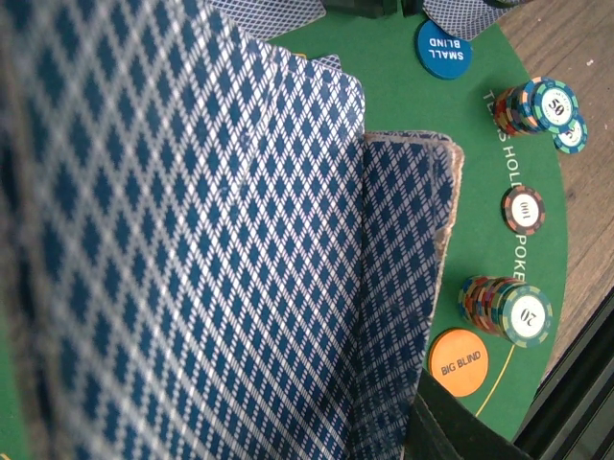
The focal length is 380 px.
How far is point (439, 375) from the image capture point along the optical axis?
270 millimetres

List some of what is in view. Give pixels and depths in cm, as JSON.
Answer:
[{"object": "red-white chip", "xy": [524, 209], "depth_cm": 30.1}, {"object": "orange chip", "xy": [459, 362], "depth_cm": 27.4}, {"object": "blue chip", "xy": [444, 48], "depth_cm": 29.2}]

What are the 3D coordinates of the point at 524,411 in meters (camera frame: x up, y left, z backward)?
(-0.139, -0.166, -0.289)

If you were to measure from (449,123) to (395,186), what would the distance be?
26.1cm

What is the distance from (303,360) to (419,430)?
0.074 feet

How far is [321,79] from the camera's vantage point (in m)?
0.060

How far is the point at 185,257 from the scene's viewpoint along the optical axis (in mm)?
49

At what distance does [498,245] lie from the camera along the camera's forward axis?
296mm

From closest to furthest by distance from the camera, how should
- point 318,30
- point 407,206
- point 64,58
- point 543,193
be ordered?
point 64,58 → point 407,206 → point 318,30 → point 543,193

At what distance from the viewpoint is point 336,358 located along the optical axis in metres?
0.071

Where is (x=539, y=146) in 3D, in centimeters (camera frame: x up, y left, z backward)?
(7.4, -19.3, -31.4)

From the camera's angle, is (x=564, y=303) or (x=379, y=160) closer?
(x=379, y=160)

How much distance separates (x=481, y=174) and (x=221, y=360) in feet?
0.956

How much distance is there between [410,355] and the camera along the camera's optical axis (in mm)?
64

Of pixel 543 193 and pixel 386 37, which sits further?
pixel 543 193

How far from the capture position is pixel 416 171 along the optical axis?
2.34 inches

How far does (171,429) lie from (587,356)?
15.43 inches

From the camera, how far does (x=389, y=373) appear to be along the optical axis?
6.8 centimetres
